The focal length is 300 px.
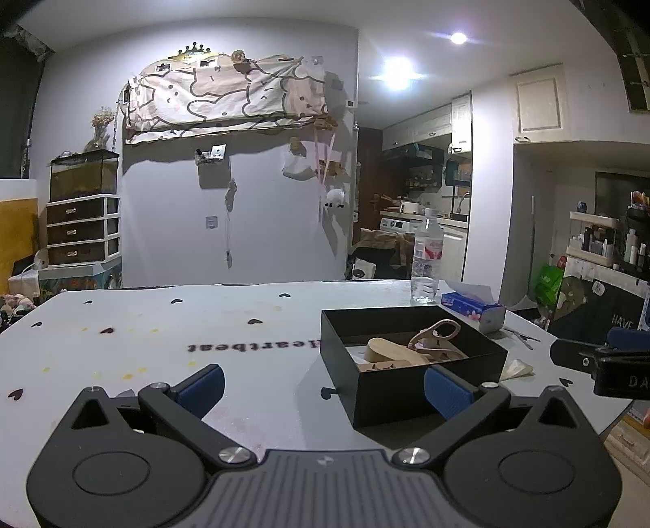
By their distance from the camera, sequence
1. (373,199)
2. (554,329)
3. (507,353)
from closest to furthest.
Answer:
(507,353) → (554,329) → (373,199)

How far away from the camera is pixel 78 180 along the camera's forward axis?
0.900m

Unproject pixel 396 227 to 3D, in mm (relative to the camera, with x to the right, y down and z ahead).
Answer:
(759, -731, 3117)

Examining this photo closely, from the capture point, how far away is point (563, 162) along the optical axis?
4.584ft

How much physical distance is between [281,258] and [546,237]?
5.967 ft

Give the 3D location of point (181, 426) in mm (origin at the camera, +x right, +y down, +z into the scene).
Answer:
(-38, 34, 68)

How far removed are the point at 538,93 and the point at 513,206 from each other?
2.535 feet

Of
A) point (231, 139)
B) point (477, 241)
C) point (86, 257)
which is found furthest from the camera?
point (477, 241)

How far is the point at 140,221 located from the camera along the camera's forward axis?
1207mm

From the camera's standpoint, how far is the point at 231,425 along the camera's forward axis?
28.7 centimetres

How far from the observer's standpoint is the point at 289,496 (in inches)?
1.89

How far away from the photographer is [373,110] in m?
2.635

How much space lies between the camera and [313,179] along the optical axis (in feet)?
4.435

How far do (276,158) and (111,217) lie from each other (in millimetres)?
795

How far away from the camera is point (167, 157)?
1.145 metres

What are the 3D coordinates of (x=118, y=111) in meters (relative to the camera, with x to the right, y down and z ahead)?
(-0.982, -0.879, 0.988)

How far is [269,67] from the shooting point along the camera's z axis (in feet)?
3.654

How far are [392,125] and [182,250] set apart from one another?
2.904 metres

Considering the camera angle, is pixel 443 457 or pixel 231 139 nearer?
pixel 443 457

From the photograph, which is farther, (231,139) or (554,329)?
(554,329)

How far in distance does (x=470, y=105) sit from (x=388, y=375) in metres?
2.369

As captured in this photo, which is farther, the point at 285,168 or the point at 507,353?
the point at 285,168

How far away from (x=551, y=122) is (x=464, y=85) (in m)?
0.818
